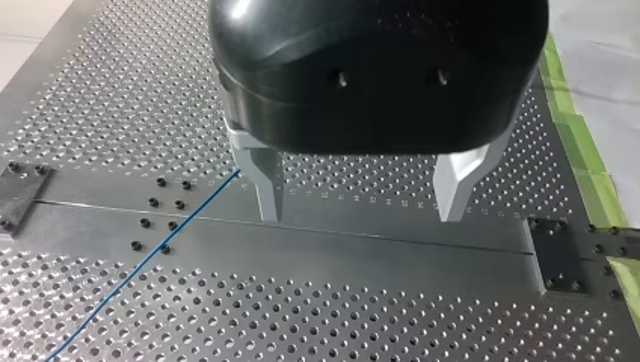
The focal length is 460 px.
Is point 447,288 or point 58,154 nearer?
point 447,288

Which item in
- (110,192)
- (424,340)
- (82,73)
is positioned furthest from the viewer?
(82,73)

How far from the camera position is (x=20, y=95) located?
623 mm

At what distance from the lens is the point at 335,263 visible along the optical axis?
0.51 metres

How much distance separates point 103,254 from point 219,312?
0.471ft

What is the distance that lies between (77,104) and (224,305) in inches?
14.42

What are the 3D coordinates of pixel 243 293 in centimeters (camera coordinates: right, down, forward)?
(-8.4, 10.1, 47.2)

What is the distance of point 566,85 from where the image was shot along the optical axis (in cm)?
75.2

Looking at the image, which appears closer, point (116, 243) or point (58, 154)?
point (116, 243)

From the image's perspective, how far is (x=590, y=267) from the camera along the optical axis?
531mm

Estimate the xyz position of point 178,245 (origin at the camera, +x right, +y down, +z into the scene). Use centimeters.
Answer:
(-15.9, 5.4, 50.0)

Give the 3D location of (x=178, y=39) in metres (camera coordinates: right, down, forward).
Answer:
(-0.233, -0.248, 0.733)

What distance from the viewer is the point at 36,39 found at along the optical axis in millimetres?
1738

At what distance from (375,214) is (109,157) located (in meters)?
0.34

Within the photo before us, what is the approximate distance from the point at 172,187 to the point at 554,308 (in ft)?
1.48

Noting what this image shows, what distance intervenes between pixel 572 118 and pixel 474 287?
0.36 m

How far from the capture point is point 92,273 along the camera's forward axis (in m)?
0.47

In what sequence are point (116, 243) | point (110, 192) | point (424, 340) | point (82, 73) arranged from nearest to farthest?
point (424, 340)
point (116, 243)
point (110, 192)
point (82, 73)

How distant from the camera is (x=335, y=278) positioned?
19.42 inches

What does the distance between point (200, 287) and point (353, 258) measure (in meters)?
0.17

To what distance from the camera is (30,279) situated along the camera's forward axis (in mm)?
462

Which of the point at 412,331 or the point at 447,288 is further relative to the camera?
the point at 447,288

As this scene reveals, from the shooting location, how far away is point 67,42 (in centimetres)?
70.4
